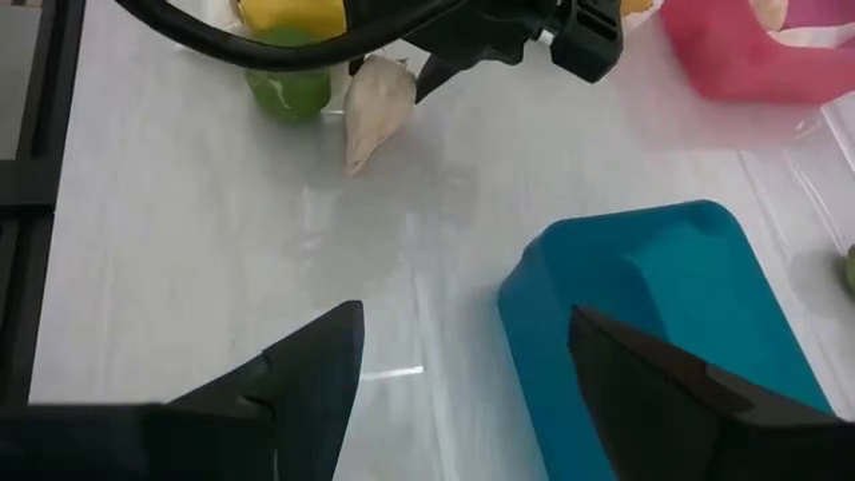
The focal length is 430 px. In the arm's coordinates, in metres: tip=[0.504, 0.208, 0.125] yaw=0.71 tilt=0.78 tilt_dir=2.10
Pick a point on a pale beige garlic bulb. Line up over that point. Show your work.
Pale beige garlic bulb: at (381, 91)
Going straight down, the gripper lands at: (407, 375)
Offset right in the picture: about -0.024 m
Offset up in the picture: about 0.144 m
Picture right, in the arm's axes = (cos(yaw), sin(yaw)) = (cos(0.71), sin(0.71)) = (0.758, 0.652)
Picture up, in the arm's axes = (-sin(yaw), cos(yaw)) = (-0.652, 0.758)
Move = offset right * picture right + offset up * picture up = -0.024 * (0.758, 0.652) + 0.144 * (-0.652, 0.758) = (-0.112, 0.094) m
Goal = tip + move = (0.504, 0.208) + (-0.112, 0.094) = (0.392, 0.302) m
Length of the move = sqrt((-0.112)^2 + 0.094^2) = 0.146 m
Lined up before the move (within 0.02 m)? 0.146 >= 0.02, so no
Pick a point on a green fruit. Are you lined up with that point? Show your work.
Green fruit: at (291, 94)
Going straight down, the gripper lands at: (407, 375)
Offset right in the picture: about -0.071 m
Offset up in the picture: about 0.136 m
Picture right, in the arm's axes = (cos(yaw), sin(yaw)) = (cos(0.71), sin(0.71)) = (0.758, 0.652)
Picture up, in the arm's axes = (-sin(yaw), cos(yaw)) = (-0.652, 0.758)
Move = offset right * picture right + offset up * picture up = -0.071 * (0.758, 0.652) + 0.136 * (-0.652, 0.758) = (-0.142, 0.057) m
Goal = tip + move = (0.504, 0.208) + (-0.142, 0.057) = (0.362, 0.265) m
Length of the move = sqrt((-0.142)^2 + 0.057^2) = 0.153 m
Lined up (within 0.02 m)? 0.153 >= 0.02, so no
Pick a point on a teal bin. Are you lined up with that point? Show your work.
Teal bin: at (657, 265)
Going straight down, the gripper lands at: (407, 375)
Offset right in the picture: about 0.156 m
Offset up in the picture: about 0.069 m
Picture right, in the arm's axes = (cos(yaw), sin(yaw)) = (cos(0.71), sin(0.71)) = (0.758, 0.652)
Picture up, in the arm's axes = (-sin(yaw), cos(yaw)) = (-0.652, 0.758)
Move = offset right * picture right + offset up * picture up = 0.156 * (0.758, 0.652) + 0.069 * (-0.652, 0.758) = (0.073, 0.154) m
Goal = tip + move = (0.504, 0.208) + (0.073, 0.154) = (0.577, 0.362) m
Length of the move = sqrt(0.073^2 + 0.154^2) = 0.170 m
Lined up (within 0.02 m)? 0.170 >= 0.02, so no
